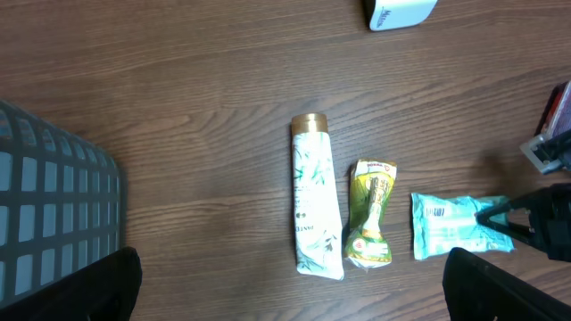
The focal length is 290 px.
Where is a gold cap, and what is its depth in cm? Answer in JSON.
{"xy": [308, 123], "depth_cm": 37.6}
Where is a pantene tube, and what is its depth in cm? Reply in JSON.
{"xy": [316, 205], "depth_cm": 36.1}
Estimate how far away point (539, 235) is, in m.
0.317
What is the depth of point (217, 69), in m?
0.427
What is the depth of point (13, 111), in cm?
21.4
